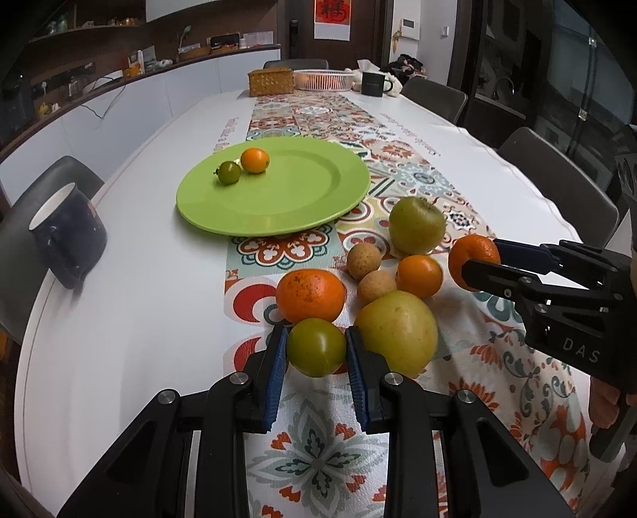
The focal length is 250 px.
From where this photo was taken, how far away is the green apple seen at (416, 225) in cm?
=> 17.4 centimetres
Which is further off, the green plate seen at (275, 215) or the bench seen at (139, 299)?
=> the green plate
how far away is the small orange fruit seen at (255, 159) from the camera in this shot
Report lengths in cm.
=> 26.1 centimetres
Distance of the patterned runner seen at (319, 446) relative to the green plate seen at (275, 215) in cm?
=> 18.9 centimetres
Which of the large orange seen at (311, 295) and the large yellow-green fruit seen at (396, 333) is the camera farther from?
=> the large orange
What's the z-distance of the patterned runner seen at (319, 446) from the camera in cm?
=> 11.2 centimetres
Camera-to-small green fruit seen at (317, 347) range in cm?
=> 10.6 centimetres
